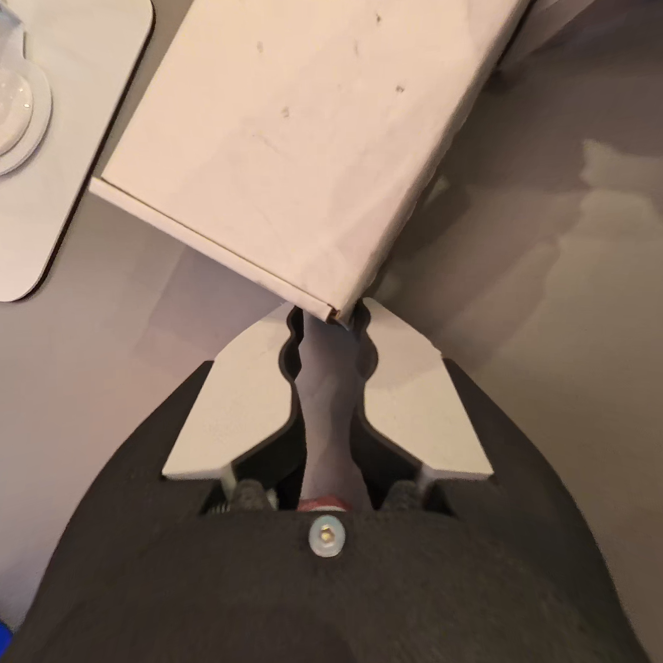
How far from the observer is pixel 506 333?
0.445ft

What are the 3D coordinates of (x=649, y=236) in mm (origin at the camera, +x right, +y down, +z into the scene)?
(135, -40, 127)

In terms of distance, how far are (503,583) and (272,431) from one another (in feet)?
0.160

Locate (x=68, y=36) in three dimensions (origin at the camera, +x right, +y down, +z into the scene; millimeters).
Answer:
(-180, -202, 201)

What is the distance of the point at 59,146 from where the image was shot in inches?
7.65

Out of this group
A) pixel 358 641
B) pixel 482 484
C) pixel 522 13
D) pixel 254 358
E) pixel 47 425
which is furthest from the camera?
pixel 47 425

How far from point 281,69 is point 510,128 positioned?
4.36 inches

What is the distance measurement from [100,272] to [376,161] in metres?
0.180

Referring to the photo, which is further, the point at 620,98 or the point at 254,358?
the point at 620,98

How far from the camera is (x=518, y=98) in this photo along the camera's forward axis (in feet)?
0.470

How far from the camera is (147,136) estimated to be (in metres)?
0.107

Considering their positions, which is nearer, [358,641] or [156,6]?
[358,641]

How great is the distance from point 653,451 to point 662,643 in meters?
0.070

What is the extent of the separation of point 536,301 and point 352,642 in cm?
14.1

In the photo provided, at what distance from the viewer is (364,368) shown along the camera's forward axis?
0.103 metres

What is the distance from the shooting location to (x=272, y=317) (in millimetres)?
112

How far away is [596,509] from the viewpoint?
123 mm

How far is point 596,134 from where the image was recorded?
135 mm

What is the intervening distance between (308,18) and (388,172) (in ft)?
0.202

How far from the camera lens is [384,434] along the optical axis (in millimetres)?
70

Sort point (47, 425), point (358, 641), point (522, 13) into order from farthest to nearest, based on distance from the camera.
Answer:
point (47, 425)
point (522, 13)
point (358, 641)

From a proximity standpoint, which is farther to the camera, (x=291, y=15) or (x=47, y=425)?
(x=47, y=425)

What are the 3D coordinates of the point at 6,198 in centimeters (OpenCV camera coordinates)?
(-22.0, -9.0, 19.9)
